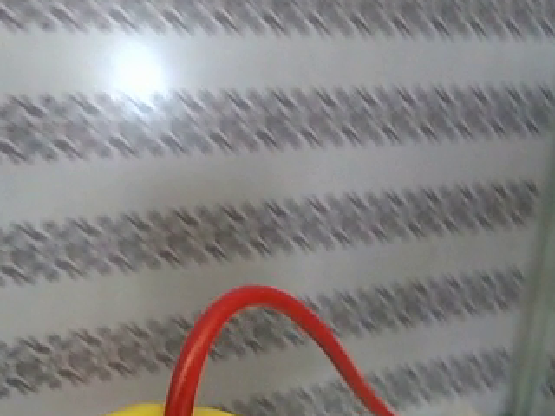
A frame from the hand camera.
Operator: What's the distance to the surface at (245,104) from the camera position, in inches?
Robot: 31.1 inches.
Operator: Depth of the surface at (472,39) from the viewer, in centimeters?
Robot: 92.3 centimeters.
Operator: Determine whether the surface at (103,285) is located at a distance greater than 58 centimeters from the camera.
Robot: Yes.
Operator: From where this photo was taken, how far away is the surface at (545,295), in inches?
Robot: 42.7 inches.
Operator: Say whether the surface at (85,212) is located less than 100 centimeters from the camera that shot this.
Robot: Yes.
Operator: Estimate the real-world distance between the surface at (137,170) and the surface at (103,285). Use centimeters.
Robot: 13.7 centimeters.
